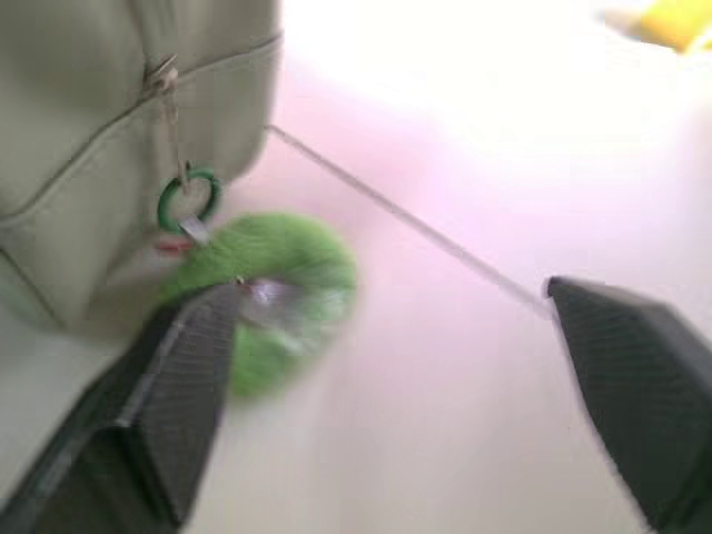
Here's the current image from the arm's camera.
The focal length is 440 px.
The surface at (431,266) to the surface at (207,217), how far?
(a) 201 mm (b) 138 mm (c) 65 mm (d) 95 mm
d
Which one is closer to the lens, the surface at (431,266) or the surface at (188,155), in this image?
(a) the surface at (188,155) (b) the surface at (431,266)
a
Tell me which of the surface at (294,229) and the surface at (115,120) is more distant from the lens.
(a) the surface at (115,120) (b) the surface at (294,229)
b
